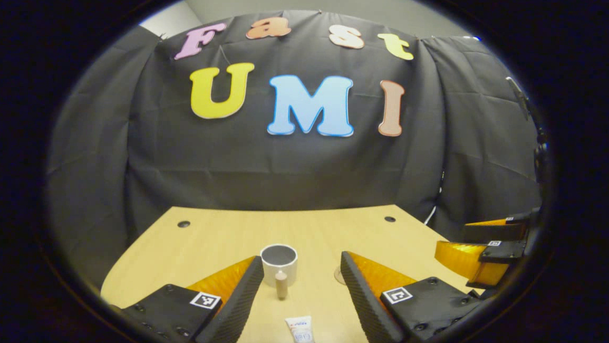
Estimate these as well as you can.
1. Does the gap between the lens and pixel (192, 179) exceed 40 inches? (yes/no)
No
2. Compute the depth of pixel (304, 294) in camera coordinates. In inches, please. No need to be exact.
11
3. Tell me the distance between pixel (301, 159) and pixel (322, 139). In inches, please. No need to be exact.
6
